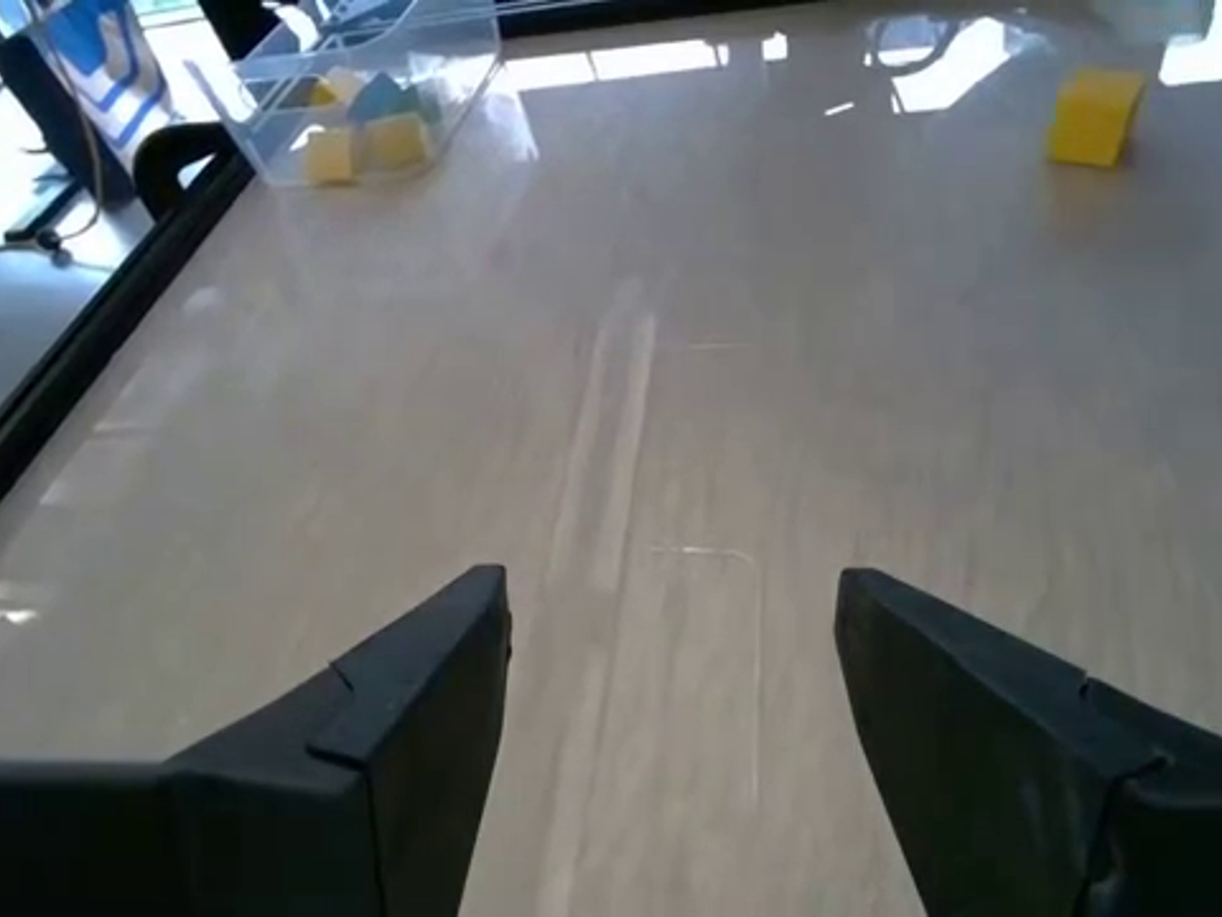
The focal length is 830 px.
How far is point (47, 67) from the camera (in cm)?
234.7
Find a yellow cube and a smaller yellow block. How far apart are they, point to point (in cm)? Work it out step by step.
Yellow cube: pixel (1095, 105), depth ≈ 35.5 cm
Smaller yellow block: pixel (327, 156), depth ≈ 48.9 cm
Difference in the image plane ≈ 37.5 cm
Depth difference = 48.9 − 35.5 = 13.4 cm
Total distance = √(difference in the image plane² + depth difference²) = √(37.5² + 13.4²) = 39.8 cm
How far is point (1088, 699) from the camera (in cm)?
6.9
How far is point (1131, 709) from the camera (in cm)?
6.7
